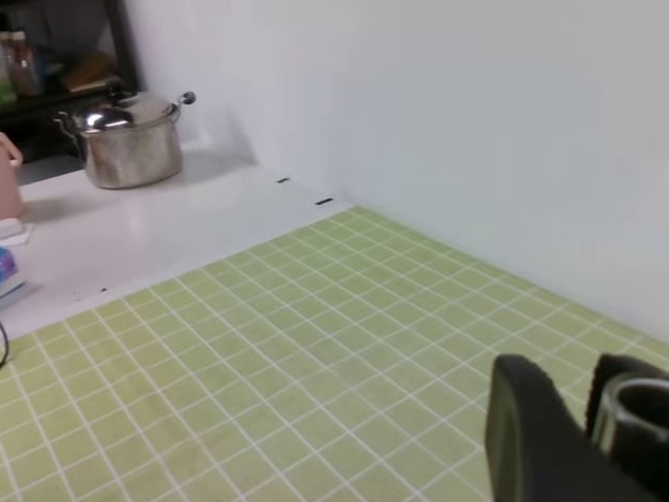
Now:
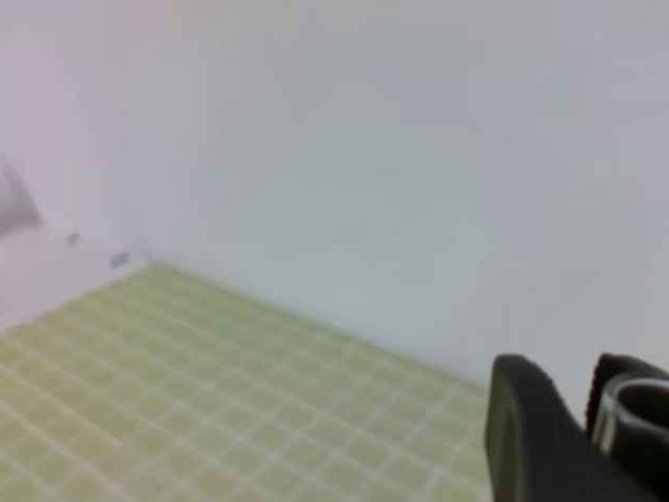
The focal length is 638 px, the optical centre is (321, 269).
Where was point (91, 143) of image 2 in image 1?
[308, 88]
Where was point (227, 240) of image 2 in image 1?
[431, 188]
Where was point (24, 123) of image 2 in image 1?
[249, 68]
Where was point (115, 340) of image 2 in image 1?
[320, 275]
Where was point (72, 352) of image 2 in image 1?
[282, 282]
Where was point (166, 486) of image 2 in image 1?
[365, 413]
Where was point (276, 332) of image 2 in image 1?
[475, 283]
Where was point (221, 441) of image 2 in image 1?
[417, 380]
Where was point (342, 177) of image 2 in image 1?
[568, 125]
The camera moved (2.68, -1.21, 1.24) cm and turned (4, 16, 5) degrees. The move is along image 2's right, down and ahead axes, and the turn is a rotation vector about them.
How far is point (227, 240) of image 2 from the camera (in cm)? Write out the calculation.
Match in image 1: (431, 188)
Lens distortion: small
Corrected for the turn = (431, 188) rotated by (-4, -16, -5) degrees = (246, 232)
Parallax in x = 246 − 227 = 19 px
Pixels from centre = 246 − 321 = -75 px
Depth = (focal length × move right − pixels from centre × move ahead) ÷ parallax = (638 × 2.68 − (-75) × 1.24) ÷ 19 = (1709.84 − (-93)) ÷ 19 = 1802.84 ÷ 19 = 94.9 cm
